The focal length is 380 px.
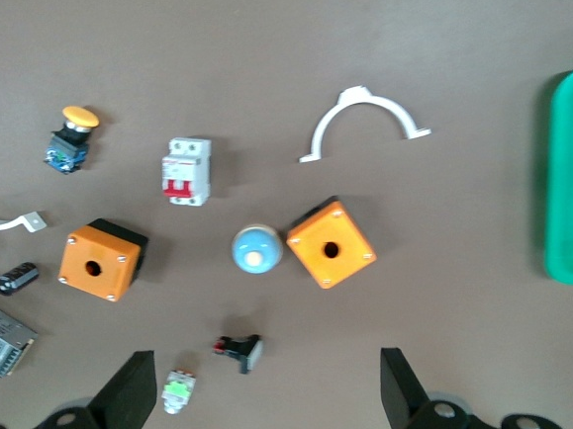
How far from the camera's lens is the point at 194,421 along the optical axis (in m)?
0.626

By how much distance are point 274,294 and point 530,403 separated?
0.425 metres

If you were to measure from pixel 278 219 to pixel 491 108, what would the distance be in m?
0.292

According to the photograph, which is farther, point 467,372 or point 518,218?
point 467,372

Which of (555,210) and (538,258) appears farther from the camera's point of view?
(538,258)

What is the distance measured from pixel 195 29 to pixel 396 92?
246mm

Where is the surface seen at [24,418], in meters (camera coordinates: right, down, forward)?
(-0.448, 0.349, 0.655)

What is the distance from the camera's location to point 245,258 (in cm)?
48.6

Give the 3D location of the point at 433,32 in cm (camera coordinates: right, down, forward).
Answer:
(16.6, -20.6, 42.7)

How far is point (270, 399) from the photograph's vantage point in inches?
23.64

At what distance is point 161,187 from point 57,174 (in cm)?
14.2

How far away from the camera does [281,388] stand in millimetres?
592

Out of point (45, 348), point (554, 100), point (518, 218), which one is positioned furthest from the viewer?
point (45, 348)

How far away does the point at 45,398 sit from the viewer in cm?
63.7

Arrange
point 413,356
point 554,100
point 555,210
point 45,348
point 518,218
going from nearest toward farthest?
point 554,100 < point 555,210 < point 518,218 < point 413,356 < point 45,348

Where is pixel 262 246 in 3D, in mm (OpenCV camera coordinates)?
(-30, 40, 482)

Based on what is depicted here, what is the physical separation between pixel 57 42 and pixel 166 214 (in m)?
0.242

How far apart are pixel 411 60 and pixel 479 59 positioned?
0.253ft

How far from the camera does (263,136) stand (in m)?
0.477

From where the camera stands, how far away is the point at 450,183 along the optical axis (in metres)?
0.476

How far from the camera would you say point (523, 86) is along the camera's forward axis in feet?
1.433

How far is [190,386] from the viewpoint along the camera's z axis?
0.575 m

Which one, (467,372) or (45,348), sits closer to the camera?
(467,372)
